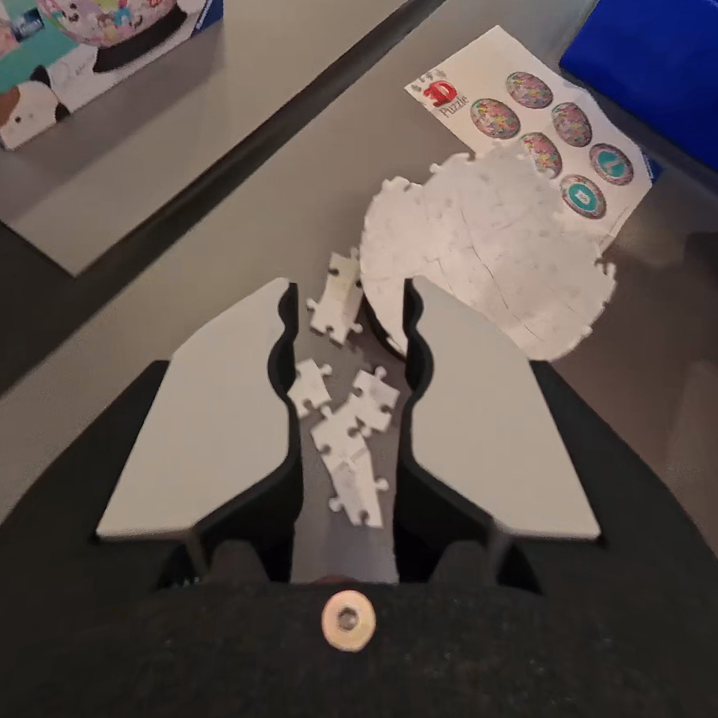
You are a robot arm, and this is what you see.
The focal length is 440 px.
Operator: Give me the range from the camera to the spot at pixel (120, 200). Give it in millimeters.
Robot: Close to 261 millimeters.
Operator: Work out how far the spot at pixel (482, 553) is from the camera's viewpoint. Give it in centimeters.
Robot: 6.2 centimeters.
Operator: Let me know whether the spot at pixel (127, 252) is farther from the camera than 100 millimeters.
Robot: Yes
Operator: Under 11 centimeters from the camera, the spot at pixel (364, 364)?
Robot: No
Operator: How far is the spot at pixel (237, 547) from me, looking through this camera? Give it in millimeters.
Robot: It's about 62 millimeters away.
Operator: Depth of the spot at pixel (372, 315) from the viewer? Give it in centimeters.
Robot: Around 28.0 centimeters.
